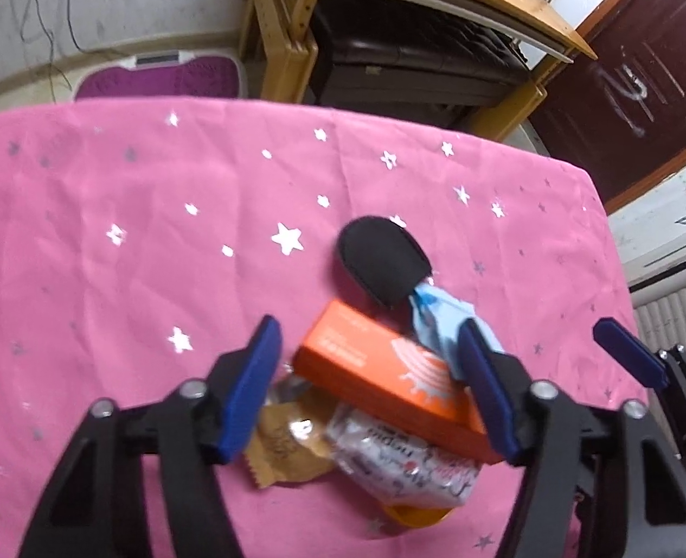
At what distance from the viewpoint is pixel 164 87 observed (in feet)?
2.773

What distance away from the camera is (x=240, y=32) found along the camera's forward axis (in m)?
1.049

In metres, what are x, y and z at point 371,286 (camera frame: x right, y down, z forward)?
(0.013, 0.004, 0.150)

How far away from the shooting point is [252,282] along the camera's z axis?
0.484ft

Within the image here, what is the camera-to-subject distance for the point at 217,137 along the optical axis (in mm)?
162

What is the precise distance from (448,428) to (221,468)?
0.092 meters

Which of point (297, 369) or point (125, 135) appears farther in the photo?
point (125, 135)

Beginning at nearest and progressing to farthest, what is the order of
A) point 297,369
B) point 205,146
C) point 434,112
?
point 297,369 → point 205,146 → point 434,112

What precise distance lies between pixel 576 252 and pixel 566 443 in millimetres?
246

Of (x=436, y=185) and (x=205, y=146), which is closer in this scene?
(x=205, y=146)

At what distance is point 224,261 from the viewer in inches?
5.72

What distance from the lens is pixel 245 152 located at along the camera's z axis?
0.165 m

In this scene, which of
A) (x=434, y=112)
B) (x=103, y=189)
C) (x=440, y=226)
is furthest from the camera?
(x=434, y=112)

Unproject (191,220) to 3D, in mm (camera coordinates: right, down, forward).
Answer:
(-72, -26, 145)

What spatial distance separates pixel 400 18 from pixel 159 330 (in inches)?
40.60

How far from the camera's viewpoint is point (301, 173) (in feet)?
0.563

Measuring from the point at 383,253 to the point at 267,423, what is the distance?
0.091 meters

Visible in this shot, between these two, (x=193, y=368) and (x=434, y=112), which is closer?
(x=193, y=368)

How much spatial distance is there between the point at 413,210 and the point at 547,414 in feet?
0.475

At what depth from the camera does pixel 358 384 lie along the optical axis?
0.338 feet

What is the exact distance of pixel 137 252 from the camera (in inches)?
5.20

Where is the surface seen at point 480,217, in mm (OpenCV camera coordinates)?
(91, -39, 206)

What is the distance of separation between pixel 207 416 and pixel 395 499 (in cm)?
8.1
